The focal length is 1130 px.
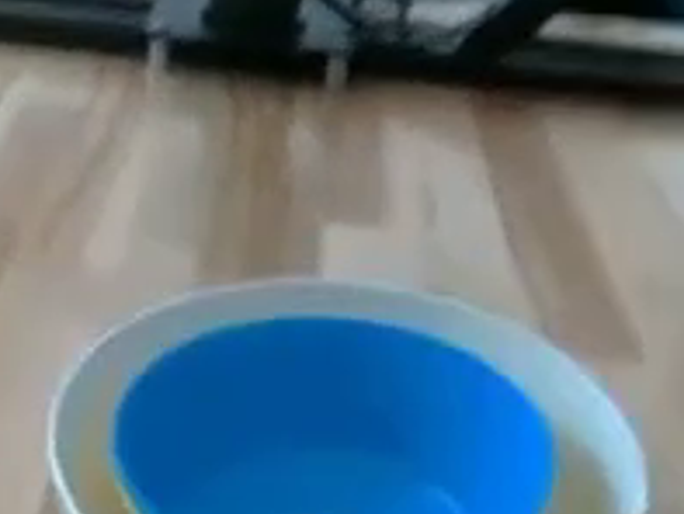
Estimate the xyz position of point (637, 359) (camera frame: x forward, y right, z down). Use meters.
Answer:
(0.490, 0.130, 0.045)

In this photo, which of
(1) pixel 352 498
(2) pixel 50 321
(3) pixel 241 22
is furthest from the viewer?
(3) pixel 241 22

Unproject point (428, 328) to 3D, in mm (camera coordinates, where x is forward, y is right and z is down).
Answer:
(370, 29, 24)

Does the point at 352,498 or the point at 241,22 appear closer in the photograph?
the point at 352,498

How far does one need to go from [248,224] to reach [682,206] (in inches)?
10.12

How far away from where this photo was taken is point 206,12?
743 mm

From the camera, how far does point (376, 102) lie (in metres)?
0.756

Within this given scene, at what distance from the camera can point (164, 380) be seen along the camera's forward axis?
33.5 cm

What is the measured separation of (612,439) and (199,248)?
0.893 feet

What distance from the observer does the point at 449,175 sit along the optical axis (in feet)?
2.152

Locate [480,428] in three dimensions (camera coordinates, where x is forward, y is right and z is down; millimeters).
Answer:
(348, 44, 54)

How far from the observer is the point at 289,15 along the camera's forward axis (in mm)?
737

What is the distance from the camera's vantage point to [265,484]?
36.5cm

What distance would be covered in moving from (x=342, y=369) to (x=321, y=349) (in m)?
0.010

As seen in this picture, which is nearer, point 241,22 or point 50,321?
point 50,321

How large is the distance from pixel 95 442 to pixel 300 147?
38.0 cm

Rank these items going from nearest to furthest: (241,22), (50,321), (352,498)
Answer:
(352,498) < (50,321) < (241,22)

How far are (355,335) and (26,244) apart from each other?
8.94 inches

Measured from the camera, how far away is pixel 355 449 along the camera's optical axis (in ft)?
1.225

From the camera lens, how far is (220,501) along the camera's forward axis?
1.158 feet

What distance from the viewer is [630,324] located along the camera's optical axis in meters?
0.516

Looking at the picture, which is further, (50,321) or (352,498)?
(50,321)

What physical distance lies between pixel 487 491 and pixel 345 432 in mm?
54
